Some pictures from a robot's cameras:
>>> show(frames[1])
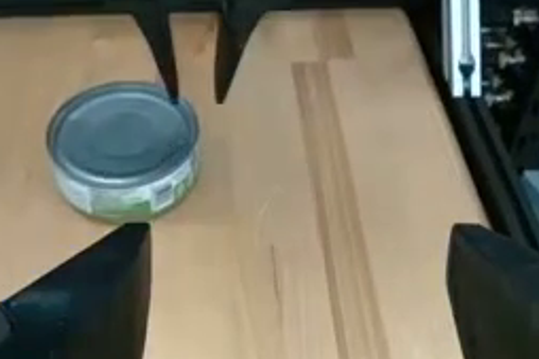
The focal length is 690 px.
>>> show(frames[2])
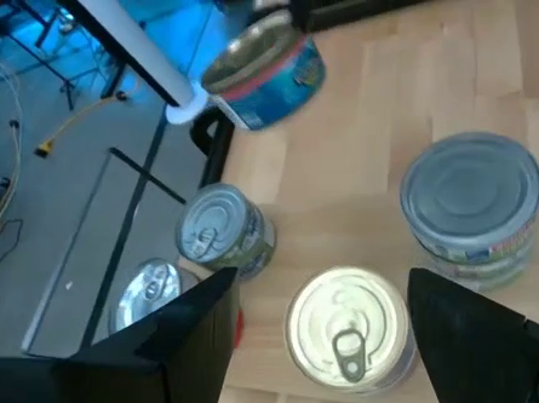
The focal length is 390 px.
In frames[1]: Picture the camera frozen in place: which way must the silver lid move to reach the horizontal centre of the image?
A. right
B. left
A. right

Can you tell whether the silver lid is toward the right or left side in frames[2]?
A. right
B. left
A. right

